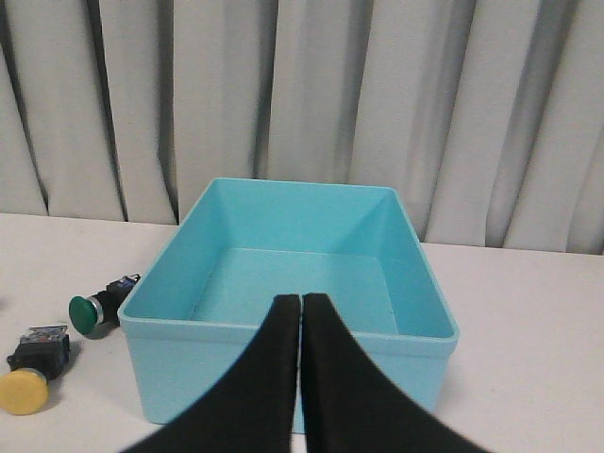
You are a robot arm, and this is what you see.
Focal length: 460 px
- Say which is more distant from the camera: pixel 293,214 or pixel 202,355.
- Pixel 293,214.
- What's the as-the-crow-flies distance from pixel 104,159 to pixel 524,211?
- 59.5 cm.
- Find the distance between pixel 24,85 and the camera.
- 63.5 cm.
- Camera-to-pixel 104,159 range?
- 67.2 cm.
